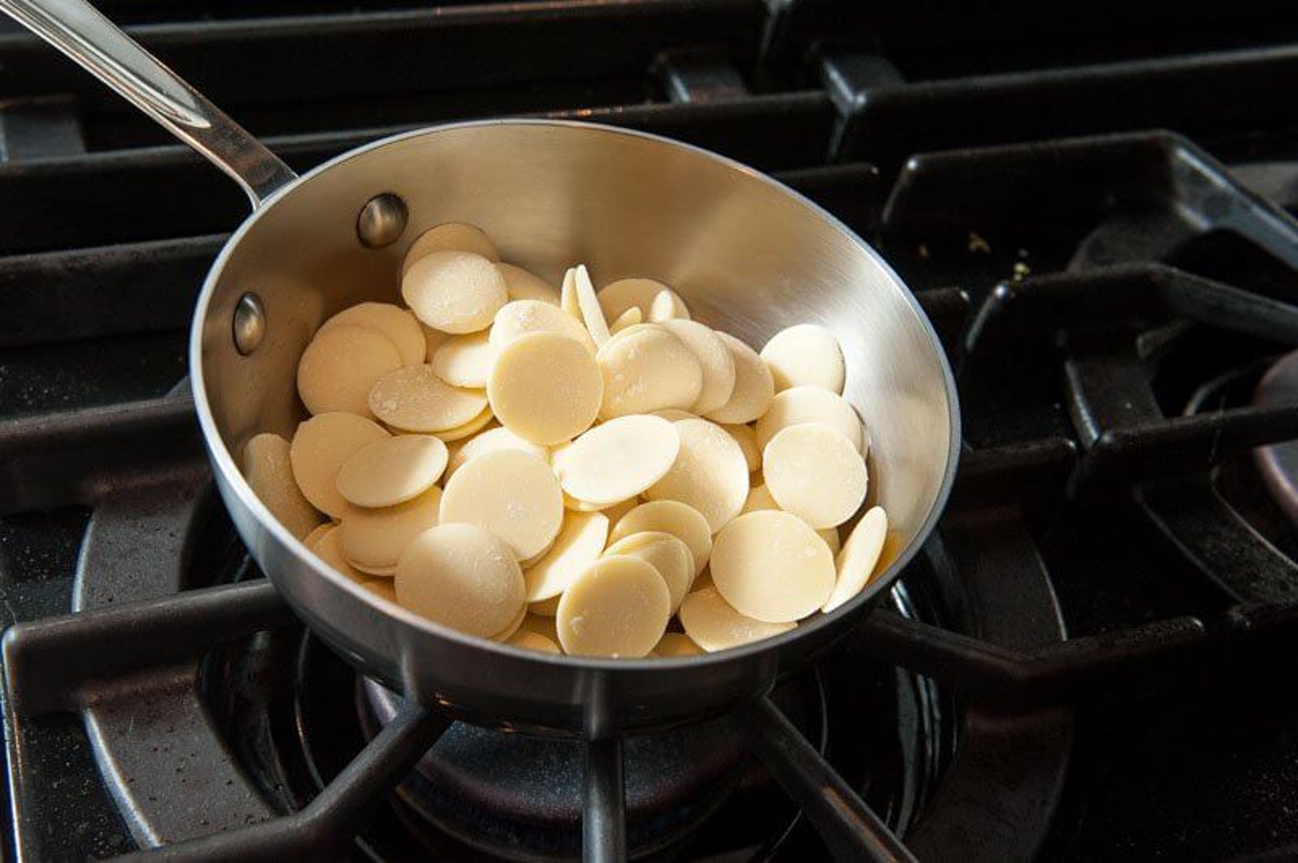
**Question:** What's the end-to-end length of the pan rim? Round it. Don't use digits.
**Answer:** seven inches

**Question:** Check whether the white chocolate disc at pixel <461, 579> measures more than 2 inches from side to side. (Y/N)
**Answer:** N

**Question:** which of the white chocolate disc at pixel <461, 579> and the pan rim does the camera see from farther away
**Answer:** the white chocolate disc

